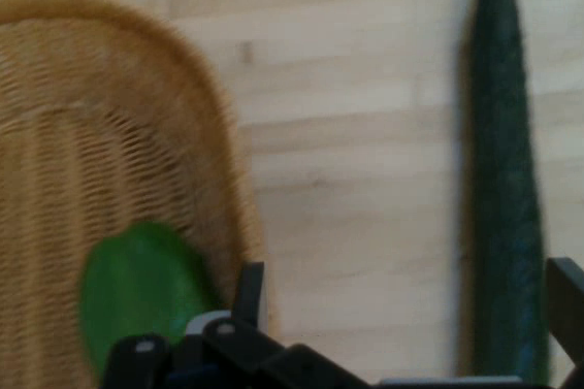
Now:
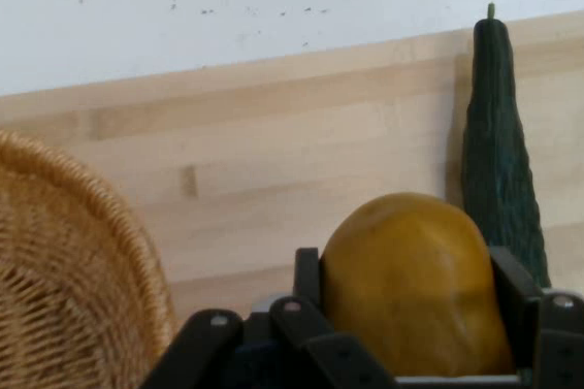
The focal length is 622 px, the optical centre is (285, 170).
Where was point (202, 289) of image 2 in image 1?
[255, 133]
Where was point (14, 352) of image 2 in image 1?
[115, 167]
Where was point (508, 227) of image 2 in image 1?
[499, 82]
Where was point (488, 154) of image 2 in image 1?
[489, 28]
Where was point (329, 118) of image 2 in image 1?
[363, 6]
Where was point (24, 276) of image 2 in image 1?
[121, 114]
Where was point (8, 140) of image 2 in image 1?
[110, 1]
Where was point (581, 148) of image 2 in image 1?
[571, 33]
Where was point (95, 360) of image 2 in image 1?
[177, 172]
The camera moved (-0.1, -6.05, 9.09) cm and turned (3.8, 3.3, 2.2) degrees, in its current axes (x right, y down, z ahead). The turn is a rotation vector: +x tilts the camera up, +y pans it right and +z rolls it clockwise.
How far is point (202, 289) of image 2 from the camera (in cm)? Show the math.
Same point in image 1: (255, 133)
Lens distortion: small
With the camera's turn undone = (255, 133) rotated by (-3.8, -3.3, -2.2) degrees = (218, 176)
Disparity in y = 176 - 289 = -113 px
Pixels from centre = 176 - 170 = 6 px
Depth = (focal length × move down - pixels from centre × move ahead) / disparity = (622 × (-6.05) - 6 × 9.09) / (-113) = (-3763.1 - 54.54) / (-113) = -3817.64 / (-113) = 33.8 cm
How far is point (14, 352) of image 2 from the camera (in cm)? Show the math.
Same point in image 1: (115, 167)
Lens distortion: small
With the camera's turn undone = (115, 167) rotated by (-3.8, -3.3, -2.2) degrees = (76, 216)
Disparity in y = 216 - 352 = -136 px
Pixels from centre = 216 - 170 = 46 px
Depth = (focal length × move down - pixels from centre × move ahead) / disparity = (622 × (-6.05) - 46 × 9.09) / (-136) = (-3763.1 - 418.14) / (-136) = -4181.24 / (-136) = 30.7 cm
